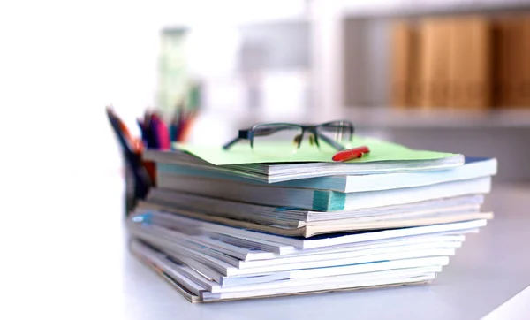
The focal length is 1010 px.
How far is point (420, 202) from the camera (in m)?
0.976
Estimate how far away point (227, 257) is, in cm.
89.8
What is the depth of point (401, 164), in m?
0.949
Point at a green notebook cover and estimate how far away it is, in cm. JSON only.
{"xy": [306, 152], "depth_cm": 103.9}
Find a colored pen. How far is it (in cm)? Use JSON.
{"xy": [351, 154], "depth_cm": 94.3}
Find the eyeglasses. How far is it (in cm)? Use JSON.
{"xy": [296, 136], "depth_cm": 110.2}
